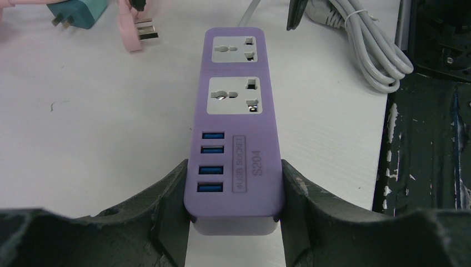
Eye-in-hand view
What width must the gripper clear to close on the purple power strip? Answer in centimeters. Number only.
4.7
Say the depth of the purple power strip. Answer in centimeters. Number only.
14.3
